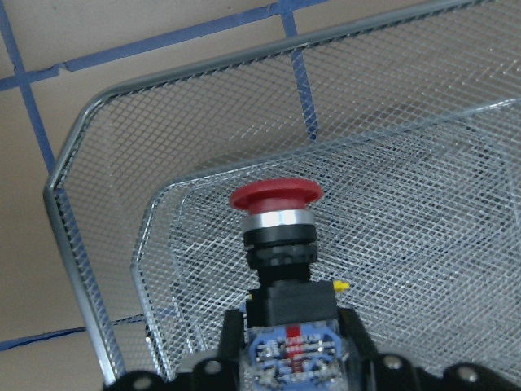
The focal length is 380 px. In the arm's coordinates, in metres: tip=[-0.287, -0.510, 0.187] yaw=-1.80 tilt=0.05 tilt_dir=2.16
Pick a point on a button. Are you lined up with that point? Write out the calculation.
Button: pixel (275, 197)
Going straight down, the gripper lands at: (290, 334)
Offset right in the image ≈ -0.006 m
Offset up in the image ≈ 0.059 m
Image right, in the arm's axes = (cos(yaw), sin(yaw)) = (cos(-1.80), sin(-1.80)) = (-0.227, -0.974)
Image up, in the arm's axes = (-sin(yaw), cos(yaw)) = (0.974, -0.227)
Move = offset right · image right + offset up · image up = -0.006 · (-0.227, -0.974) + 0.059 · (0.974, -0.227) = (0.059, -0.008) m
Target = tip + move = (-0.287, -0.510) + (0.059, -0.008) = (-0.228, -0.518) m
Distance to move = √(0.059² + (-0.008)²) = 0.060 m
Lined up (within 0.02 m)? 0.060 ≥ 0.02, so no
